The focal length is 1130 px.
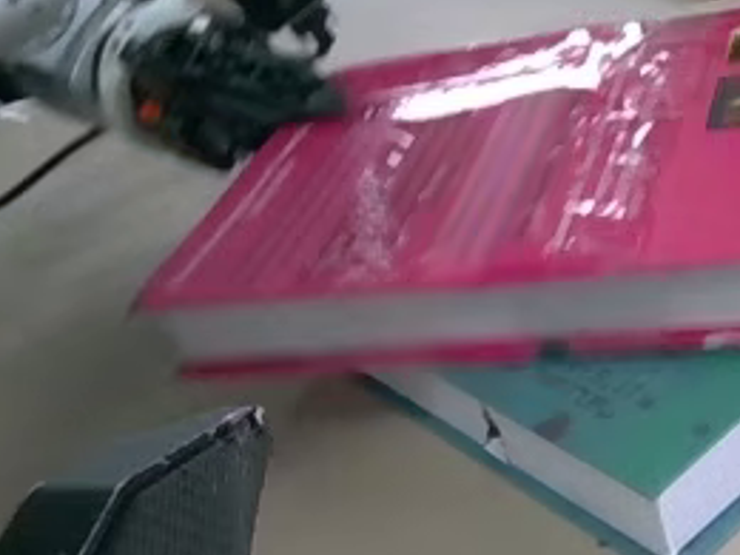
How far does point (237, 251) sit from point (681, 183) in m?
0.154

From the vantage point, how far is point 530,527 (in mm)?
311

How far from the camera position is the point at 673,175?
33.7 centimetres

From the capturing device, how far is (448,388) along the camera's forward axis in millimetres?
342

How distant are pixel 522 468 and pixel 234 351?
11.0 centimetres

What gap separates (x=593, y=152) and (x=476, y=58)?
0.373ft

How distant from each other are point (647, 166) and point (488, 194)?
0.176 feet

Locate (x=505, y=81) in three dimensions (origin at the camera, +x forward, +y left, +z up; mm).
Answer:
(440, -54, 77)

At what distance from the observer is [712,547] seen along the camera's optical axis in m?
0.281

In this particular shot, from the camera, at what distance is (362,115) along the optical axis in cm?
45.6

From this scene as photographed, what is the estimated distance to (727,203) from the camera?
312 mm

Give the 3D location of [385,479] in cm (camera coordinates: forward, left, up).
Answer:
(35.4, -0.6, -6.4)

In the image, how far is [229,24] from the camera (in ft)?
1.577

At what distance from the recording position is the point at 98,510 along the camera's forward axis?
0.255 ft

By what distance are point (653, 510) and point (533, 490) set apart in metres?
0.053

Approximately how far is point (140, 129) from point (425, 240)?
0.182 metres

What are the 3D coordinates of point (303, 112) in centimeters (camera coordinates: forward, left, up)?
(46.0, 2.5, 6.6)

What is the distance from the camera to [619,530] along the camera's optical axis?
0.298 meters
